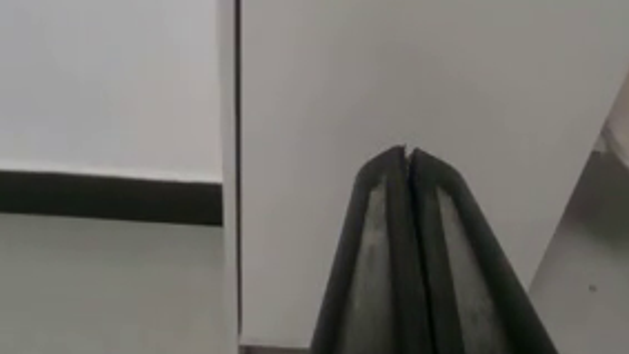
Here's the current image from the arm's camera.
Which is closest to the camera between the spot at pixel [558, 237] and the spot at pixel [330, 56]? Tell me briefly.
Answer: The spot at pixel [330, 56] is closer to the camera.
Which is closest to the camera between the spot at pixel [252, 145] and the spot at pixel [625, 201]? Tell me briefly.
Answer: The spot at pixel [252, 145] is closer to the camera.
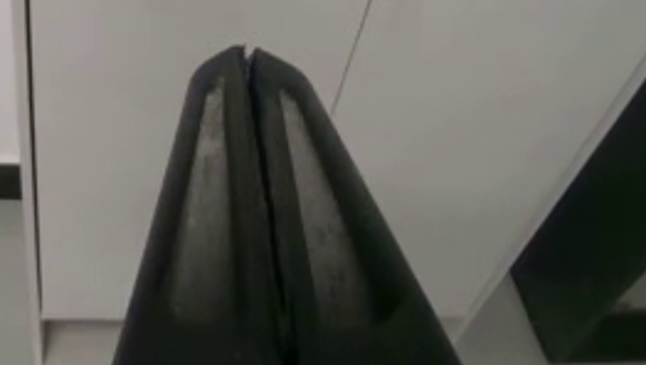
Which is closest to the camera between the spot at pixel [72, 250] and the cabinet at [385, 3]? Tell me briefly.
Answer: The cabinet at [385, 3] is closer to the camera.
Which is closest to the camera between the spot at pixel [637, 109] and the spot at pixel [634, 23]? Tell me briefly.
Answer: The spot at pixel [634, 23] is closer to the camera.
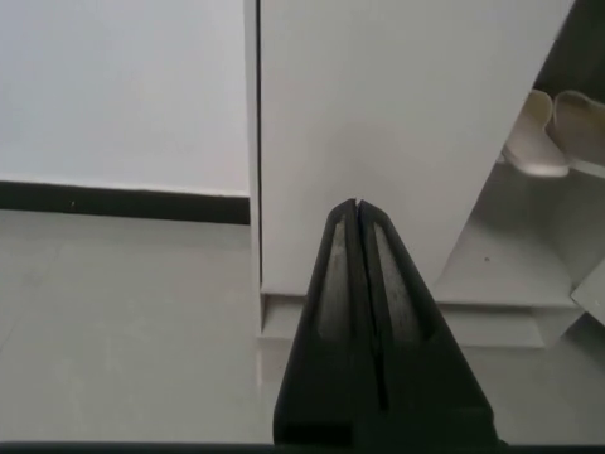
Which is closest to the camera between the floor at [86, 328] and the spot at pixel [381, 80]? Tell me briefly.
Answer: The spot at pixel [381, 80] is closer to the camera.
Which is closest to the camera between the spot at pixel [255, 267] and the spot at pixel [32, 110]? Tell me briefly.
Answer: The spot at pixel [255, 267] is closer to the camera.
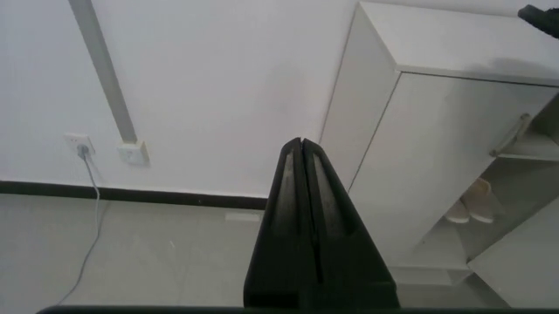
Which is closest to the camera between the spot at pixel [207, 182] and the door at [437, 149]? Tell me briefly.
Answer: The door at [437, 149] is closer to the camera.
